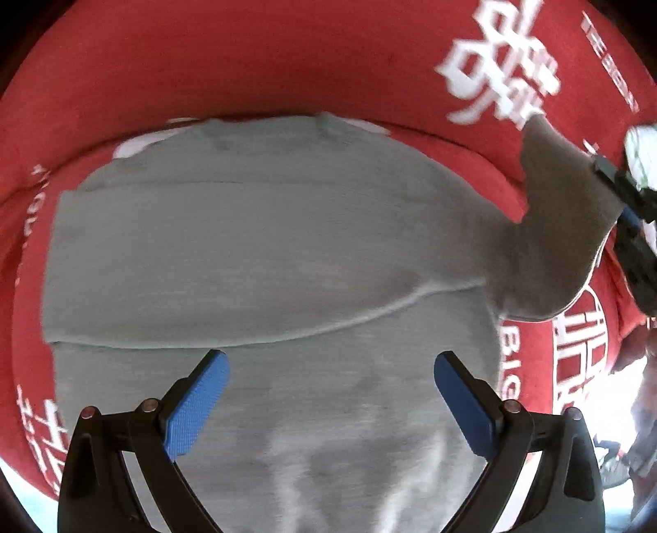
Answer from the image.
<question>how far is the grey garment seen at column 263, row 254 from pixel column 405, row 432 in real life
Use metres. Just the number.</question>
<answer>0.199</answer>
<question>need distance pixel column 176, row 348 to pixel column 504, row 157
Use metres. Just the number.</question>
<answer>0.491</answer>
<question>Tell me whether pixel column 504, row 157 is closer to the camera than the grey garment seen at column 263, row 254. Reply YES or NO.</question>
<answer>NO</answer>
